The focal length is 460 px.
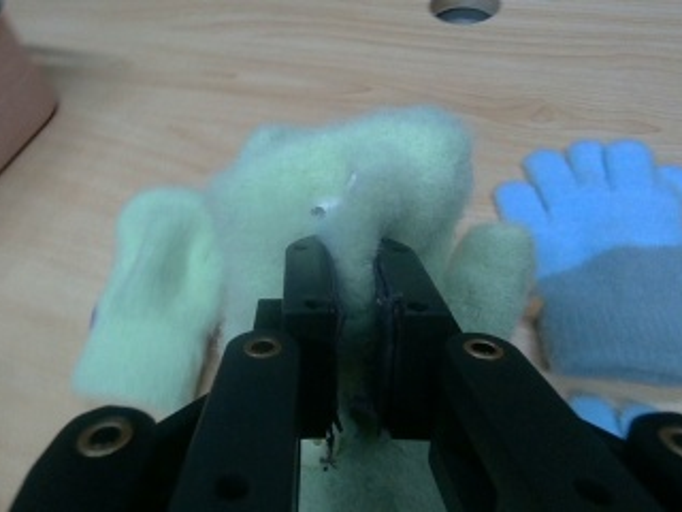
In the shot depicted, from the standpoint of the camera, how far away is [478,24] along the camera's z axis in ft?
1.091

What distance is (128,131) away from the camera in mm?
305

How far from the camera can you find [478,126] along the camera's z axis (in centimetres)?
27.9

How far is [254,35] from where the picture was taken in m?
0.353

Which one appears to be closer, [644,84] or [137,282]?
[137,282]

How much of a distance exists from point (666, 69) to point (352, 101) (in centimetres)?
18.5

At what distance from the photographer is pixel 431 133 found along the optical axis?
0.320ft

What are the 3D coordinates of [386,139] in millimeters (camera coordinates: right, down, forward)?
(9, -24, 97)

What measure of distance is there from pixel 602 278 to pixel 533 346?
4.0cm

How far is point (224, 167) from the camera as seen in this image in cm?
27.9

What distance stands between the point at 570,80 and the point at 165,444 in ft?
1.038

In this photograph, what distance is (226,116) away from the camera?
304 mm

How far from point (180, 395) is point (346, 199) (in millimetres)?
138

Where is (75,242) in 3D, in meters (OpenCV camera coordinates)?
(-0.155, -0.008, 0.258)

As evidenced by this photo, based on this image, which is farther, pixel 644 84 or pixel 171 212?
pixel 644 84

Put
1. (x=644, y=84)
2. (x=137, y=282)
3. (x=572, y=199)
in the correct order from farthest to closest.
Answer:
(x=644, y=84) > (x=572, y=199) > (x=137, y=282)

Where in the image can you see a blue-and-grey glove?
(619,265)

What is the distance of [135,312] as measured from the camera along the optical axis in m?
0.204
